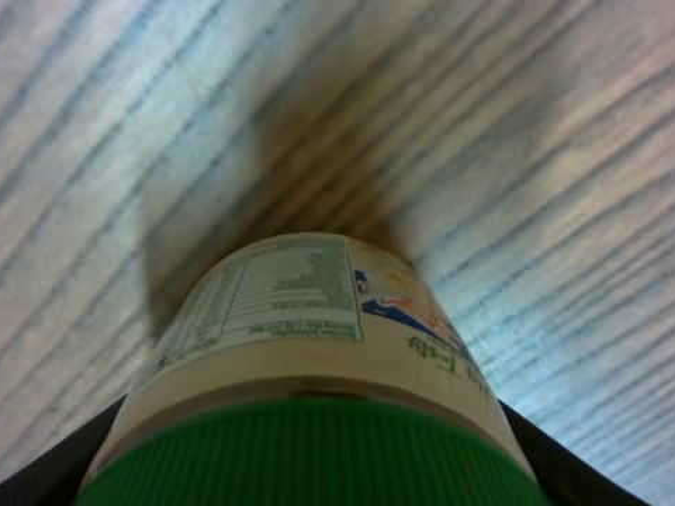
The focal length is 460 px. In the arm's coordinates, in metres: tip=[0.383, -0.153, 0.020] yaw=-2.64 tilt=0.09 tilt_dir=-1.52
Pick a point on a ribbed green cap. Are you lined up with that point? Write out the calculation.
Ribbed green cap: pixel (298, 450)
Where the gripper would land: (314, 351)
Offset right in the image ~ -0.003 m
Offset up in the image ~ 0.027 m (measured in the arm's xy plane; from this camera angle, the point appears below the landing spot)
Image right, in the arm's axes = (cos(yaw), sin(yaw)) = (cos(-2.64), sin(-2.64)) = (-0.877, -0.481)
Image up, in the arm's axes = (-sin(yaw), cos(yaw)) = (0.481, -0.877)
Move = offset right * image right + offset up * image up = -0.003 * (-0.877, -0.481) + 0.027 * (0.481, -0.877) = (0.016, -0.022) m
Goal = tip + move = (0.383, -0.153) + (0.016, -0.022) = (0.399, -0.175) m
Distance to move = sqrt(0.016**2 + (-0.022)**2) = 0.027 m
Lined up (within 0.02 m)? 0.027 >= 0.02, so no
